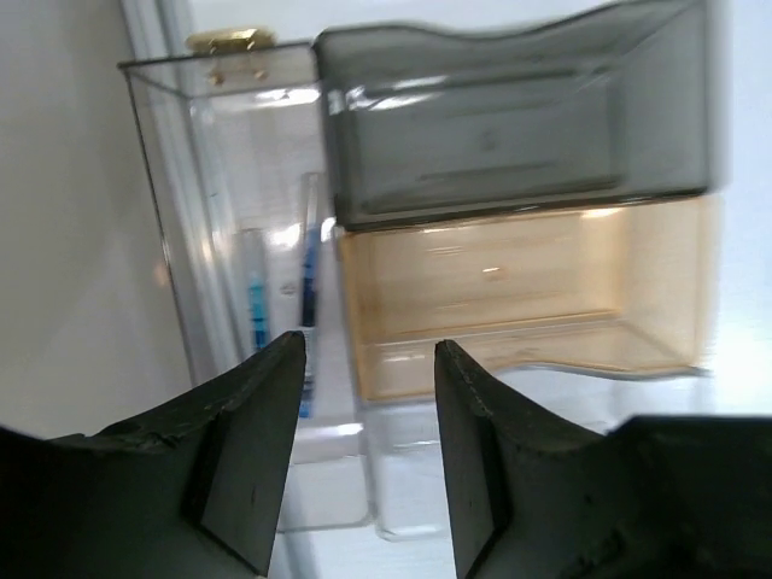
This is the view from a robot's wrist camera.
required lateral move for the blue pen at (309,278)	left
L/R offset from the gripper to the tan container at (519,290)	right: 8.2 centimeters
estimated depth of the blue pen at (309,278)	27.0 centimeters
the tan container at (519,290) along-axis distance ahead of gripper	9.4 centimeters
